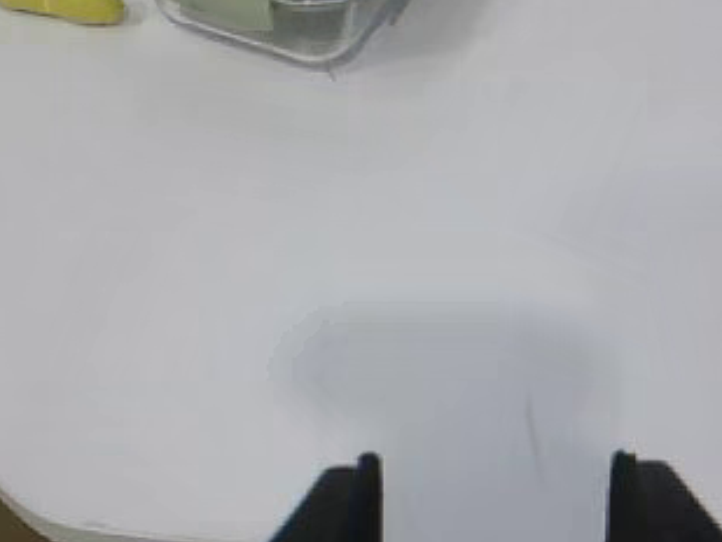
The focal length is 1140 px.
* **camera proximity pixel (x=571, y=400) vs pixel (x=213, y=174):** pixel (x=571, y=400)
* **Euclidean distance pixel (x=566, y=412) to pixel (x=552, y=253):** 0.064 meters
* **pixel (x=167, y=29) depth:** 0.470 meters
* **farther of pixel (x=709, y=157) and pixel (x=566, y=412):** pixel (x=709, y=157)
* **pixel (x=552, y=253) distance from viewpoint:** 0.397 meters
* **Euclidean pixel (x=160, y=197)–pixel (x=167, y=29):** 0.088 meters
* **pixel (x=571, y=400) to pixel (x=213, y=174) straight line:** 0.154 meters
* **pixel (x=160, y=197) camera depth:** 0.416 meters
